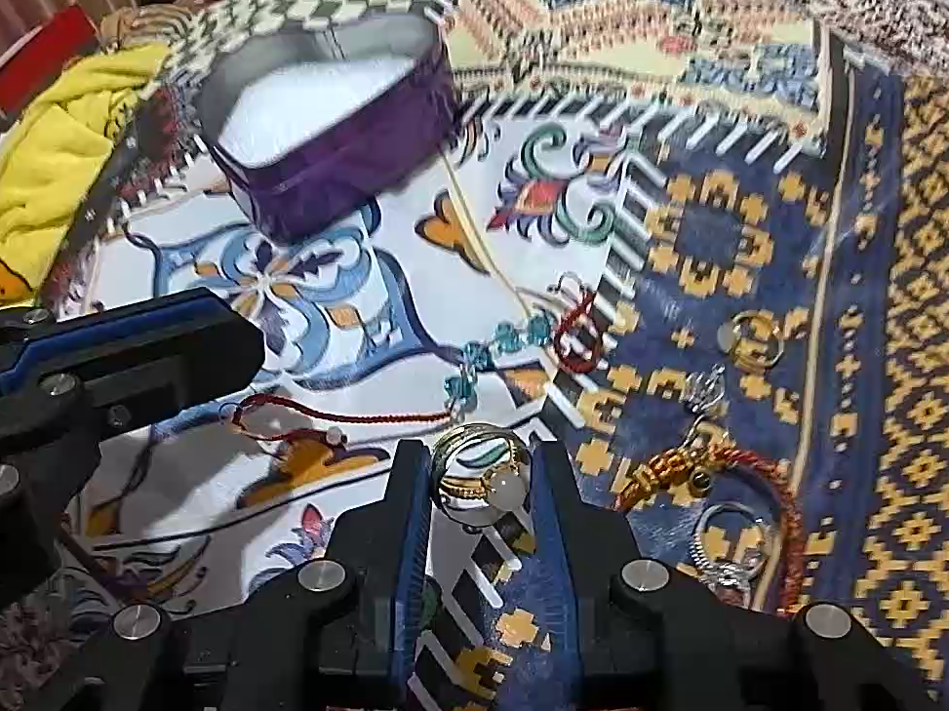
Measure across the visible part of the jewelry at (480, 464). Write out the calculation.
Real size: about 2.7 cm
Edges: (480, 423), (480, 528)
Size in the image = 528 - 423 = 105 px
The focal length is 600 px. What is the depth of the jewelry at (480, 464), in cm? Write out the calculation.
Distance from the camera = focal length * real size / size in the image = 600 * 2.7 / 105 = 15.4 cm
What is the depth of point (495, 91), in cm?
22.3
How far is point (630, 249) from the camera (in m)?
0.18
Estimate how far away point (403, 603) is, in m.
0.08
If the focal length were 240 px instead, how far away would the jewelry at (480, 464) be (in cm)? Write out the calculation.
Distance from the camera = focal length * real size / size in the image = 240 * 2.7 / 105 = 6.2 cm
